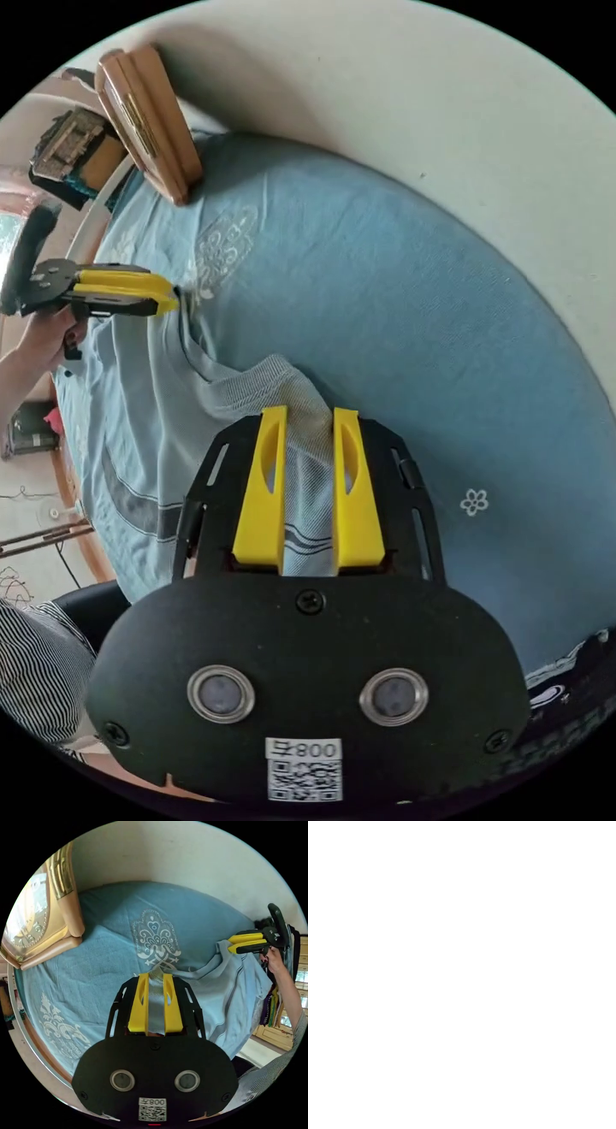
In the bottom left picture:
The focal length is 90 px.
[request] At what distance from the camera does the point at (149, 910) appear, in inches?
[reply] I'd say 6.9 inches.
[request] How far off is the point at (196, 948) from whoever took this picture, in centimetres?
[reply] Approximately 21.3 centimetres.
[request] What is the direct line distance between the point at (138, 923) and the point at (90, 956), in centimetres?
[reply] They're about 12.6 centimetres apart.
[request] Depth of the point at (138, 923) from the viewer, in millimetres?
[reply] About 173 millimetres from the camera.
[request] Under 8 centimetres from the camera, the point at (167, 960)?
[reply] no
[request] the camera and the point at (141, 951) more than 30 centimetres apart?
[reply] no
